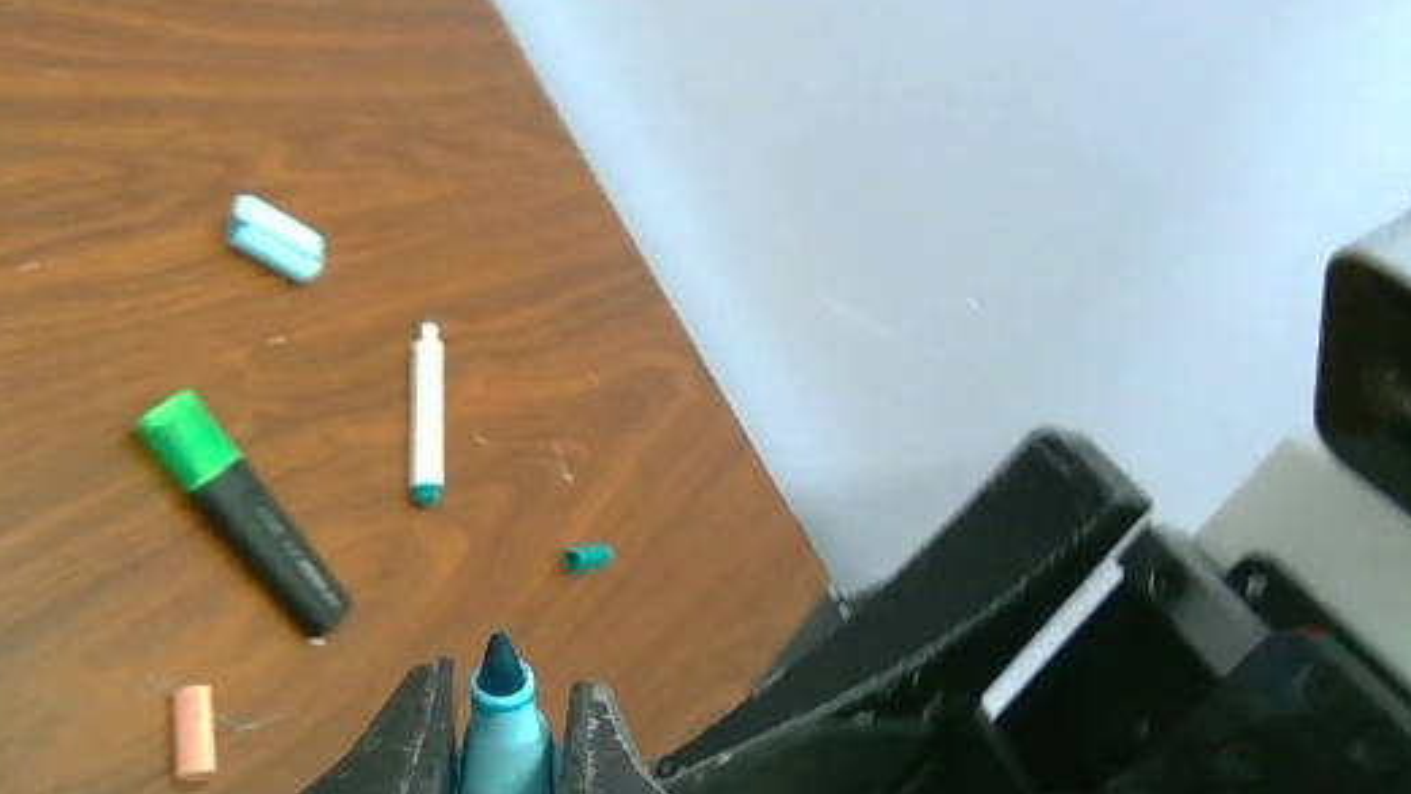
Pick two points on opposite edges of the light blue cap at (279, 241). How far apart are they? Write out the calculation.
Actual size ≈ 4.6 cm
Endpoints: (231, 214), (323, 267)
Size in the image = √((323 − 231)² + (267 − 214)²) = 106 px
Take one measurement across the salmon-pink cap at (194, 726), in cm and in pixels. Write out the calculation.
Actual size ≈ 3.2 cm
Endpoints: (194, 686), (194, 781)
Size in the image = 781 − 686 = 95 px
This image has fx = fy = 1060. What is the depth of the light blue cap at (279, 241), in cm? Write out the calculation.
Distance = focal length × actual size / size in the image = 1060 × 4.6 / 106 = 46.0 cm
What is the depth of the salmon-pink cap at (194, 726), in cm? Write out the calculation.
Distance = focal length × actual size / size in the image = 1060 × 3.2 / 95 = 35.7 cm
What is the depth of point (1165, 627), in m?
0.168
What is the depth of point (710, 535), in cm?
67.6
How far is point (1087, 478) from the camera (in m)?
0.165
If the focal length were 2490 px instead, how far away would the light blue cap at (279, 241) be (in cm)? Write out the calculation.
Distance = focal length × actual size / size in the image = 2490 × 4.6 / 106 = 108.1 cm
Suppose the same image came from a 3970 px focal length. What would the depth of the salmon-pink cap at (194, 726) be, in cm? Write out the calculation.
Distance = focal length × actual size / size in the image = 3970 × 3.2 / 95 = 133.7 cm
